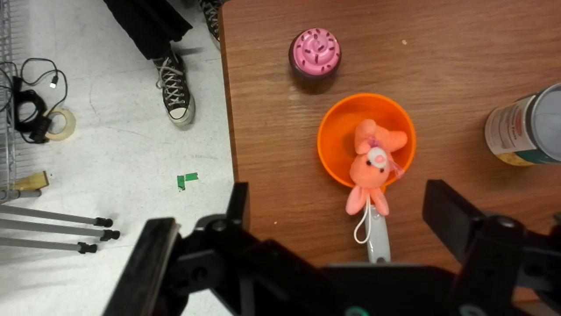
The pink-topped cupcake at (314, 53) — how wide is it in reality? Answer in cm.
4.9 centimeters
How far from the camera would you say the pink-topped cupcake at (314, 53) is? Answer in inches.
11.4 inches
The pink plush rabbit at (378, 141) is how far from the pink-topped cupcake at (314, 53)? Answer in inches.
3.9 inches
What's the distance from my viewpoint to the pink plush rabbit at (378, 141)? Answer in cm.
29.0 centimeters
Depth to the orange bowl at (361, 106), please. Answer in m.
0.316 meters
